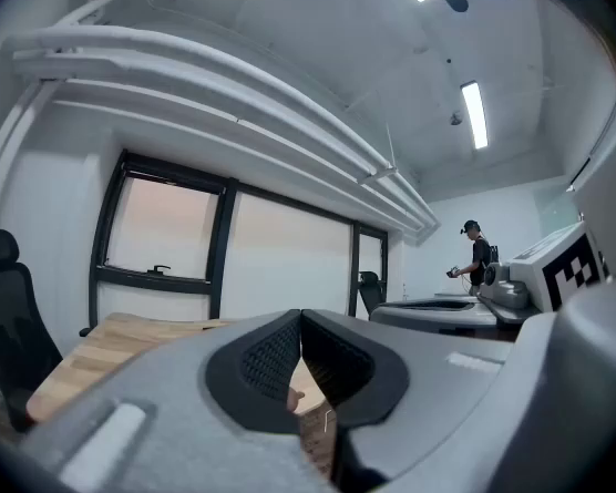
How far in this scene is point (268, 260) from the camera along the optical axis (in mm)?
1537

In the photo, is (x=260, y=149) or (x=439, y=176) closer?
(x=260, y=149)

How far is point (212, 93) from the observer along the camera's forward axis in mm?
621

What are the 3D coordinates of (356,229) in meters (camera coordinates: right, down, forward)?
(0.689, -0.231, 2.335)

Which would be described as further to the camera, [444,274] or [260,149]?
[444,274]

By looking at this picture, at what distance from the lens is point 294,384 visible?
526mm

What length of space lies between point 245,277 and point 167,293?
63.1 cm

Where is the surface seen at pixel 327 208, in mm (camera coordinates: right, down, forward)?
(231, -444, 1934)

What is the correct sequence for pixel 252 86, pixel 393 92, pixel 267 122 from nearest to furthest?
1. pixel 252 86
2. pixel 267 122
3. pixel 393 92

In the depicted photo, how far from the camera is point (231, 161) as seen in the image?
3.391 feet

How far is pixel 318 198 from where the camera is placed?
1651mm

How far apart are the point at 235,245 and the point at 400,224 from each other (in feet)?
8.754

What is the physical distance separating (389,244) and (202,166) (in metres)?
2.994

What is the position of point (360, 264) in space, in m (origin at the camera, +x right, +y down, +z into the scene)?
(0.781, 0.270, 2.444)

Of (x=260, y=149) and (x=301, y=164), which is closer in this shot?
(x=260, y=149)

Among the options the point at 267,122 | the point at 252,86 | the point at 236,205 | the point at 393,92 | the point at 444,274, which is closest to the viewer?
the point at 252,86

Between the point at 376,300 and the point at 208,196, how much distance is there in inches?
80.65

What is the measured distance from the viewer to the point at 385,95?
157.9 cm

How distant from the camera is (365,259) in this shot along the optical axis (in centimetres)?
251.9

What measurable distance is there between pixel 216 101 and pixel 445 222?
404.8 centimetres

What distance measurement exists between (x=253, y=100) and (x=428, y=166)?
12.390 feet

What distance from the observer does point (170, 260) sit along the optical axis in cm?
104.3

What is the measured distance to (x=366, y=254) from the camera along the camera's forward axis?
2.549m
